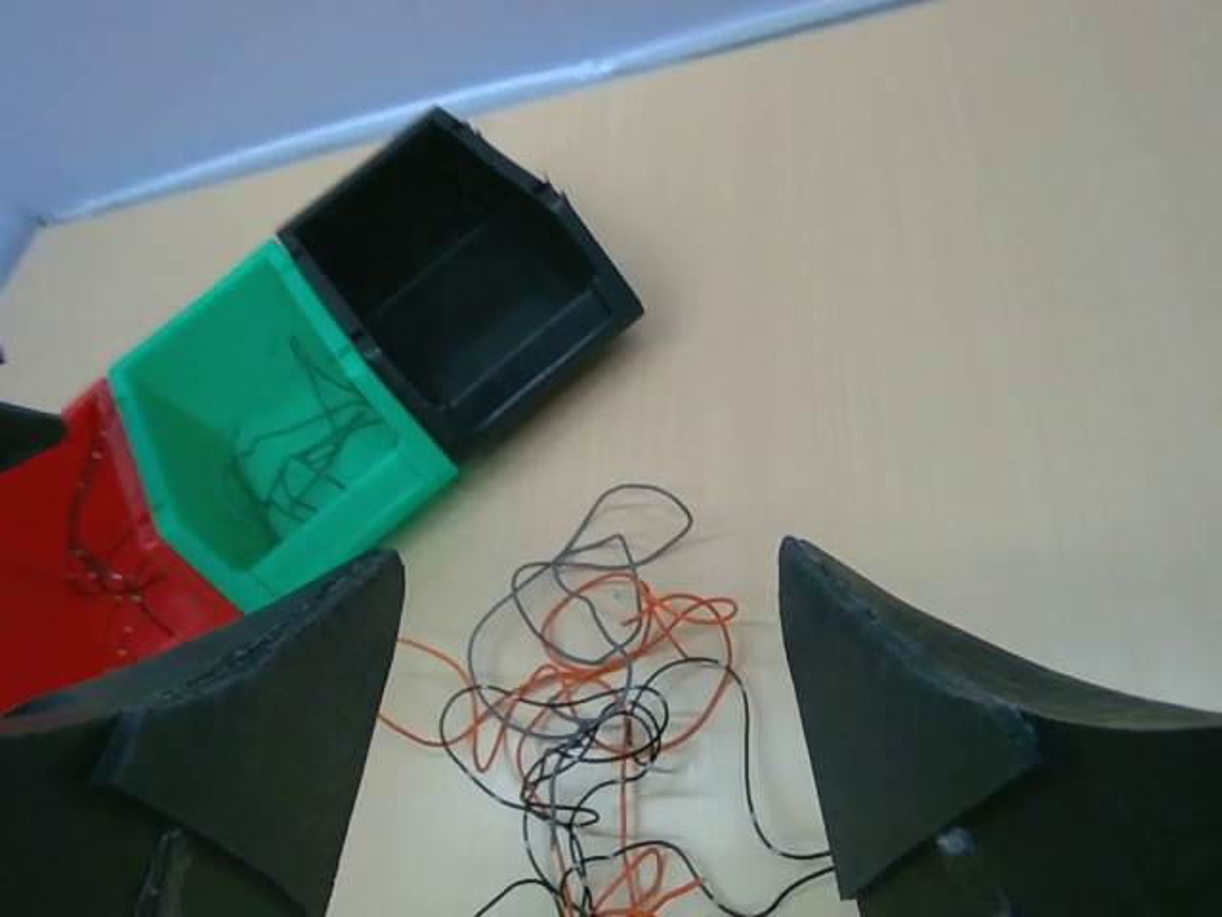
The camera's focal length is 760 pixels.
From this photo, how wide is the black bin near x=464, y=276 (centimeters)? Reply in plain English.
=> Looks like 11.8 centimetres.
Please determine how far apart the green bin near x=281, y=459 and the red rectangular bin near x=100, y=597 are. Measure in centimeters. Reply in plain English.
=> Around 13.5 centimetres.
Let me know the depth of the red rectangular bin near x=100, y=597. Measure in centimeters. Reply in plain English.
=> 44.2 centimetres.
